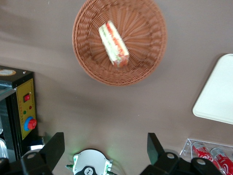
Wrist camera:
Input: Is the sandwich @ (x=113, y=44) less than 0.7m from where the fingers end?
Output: Yes.
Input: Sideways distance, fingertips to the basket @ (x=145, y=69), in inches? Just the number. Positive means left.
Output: -4.4
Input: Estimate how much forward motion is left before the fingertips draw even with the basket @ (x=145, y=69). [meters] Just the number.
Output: 0.335
